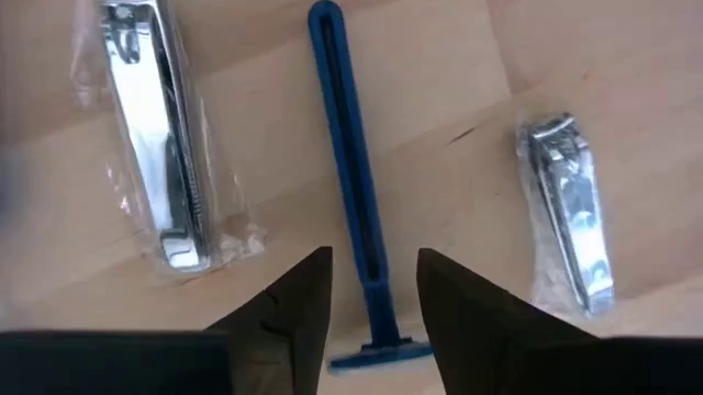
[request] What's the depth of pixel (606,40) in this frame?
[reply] 117 mm
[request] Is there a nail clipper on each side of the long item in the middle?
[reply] Yes, there is a nail clipper on either side of it.
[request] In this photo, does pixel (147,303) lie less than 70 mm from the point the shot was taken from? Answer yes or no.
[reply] No
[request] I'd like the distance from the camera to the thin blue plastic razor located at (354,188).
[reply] 111 mm
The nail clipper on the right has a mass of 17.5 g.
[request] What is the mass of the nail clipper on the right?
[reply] The nail clipper on the right has a mass of 17.5 g.
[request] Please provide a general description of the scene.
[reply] Two shiny metal nail clippers in clear plastic wrapping lie on a pale wooden surface, with a slender blue object resembling a razor between them. The dark fingers of a gripper extend into view from the bottom, around the wide end of the blue object.
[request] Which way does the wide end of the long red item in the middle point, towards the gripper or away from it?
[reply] The long item is blue rather than red, and its wide end points towards the gripper.
